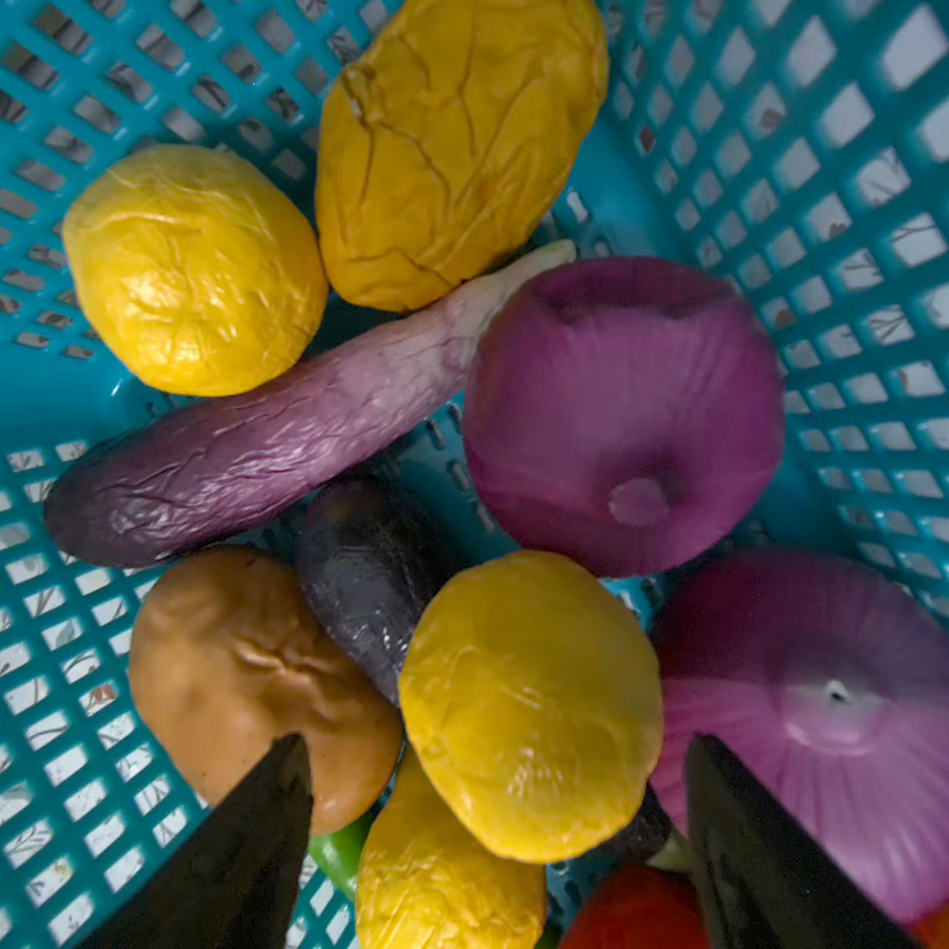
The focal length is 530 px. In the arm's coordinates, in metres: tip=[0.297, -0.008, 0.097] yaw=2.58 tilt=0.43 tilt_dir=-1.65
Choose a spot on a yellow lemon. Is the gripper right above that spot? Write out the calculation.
Yellow lemon: pixel (531, 680)
Where the gripper would land: (496, 766)
Error right in the picture: about 0.005 m
Error up in the picture: about 0.014 m
Picture right, in the arm's axes = (cos(yaw), sin(yaw)) = (cos(2.58), sin(2.58)) = (-0.846, 0.533)
Picture up, in the arm's axes = (-sin(yaw), cos(yaw)) = (-0.533, -0.846)
Move = error right * picture right + error up * picture up = 0.005 * (-0.846, 0.533) + 0.014 * (-0.533, -0.846) = (-0.012, -0.009) m
New position = tip + move = (0.297, -0.008) + (-0.012, -0.009) = (0.285, -0.017) m
Distance to move = sqrt((-0.012)^2 + (-0.009)^2) = 0.015 m
Lined up (within 0.02 m)? 0.015 < 0.02, so yes
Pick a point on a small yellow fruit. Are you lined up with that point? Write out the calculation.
Small yellow fruit: pixel (189, 242)
Where the gripper would land: (496, 766)
Error right in the picture: about -0.074 m
Error up in the picture: about 0.094 m
Picture right, in the arm's axes = (cos(yaw), sin(yaw)) = (cos(2.58), sin(2.58)) = (-0.846, 0.533)
Picture up, in the arm's axes = (-sin(yaw), cos(yaw)) = (-0.533, -0.846)
Move = error right * picture right + error up * picture up = -0.074 * (-0.846, 0.533) + 0.094 * (-0.533, -0.846) = (0.013, -0.119) m
New position = tip + move = (0.297, -0.008) + (0.013, -0.119) = (0.310, -0.127) m
Distance to move = sqrt(0.013^2 + (-0.119)^2) = 0.120 m
Lined up (within 0.02 m)? 0.120 >= 0.02, so no
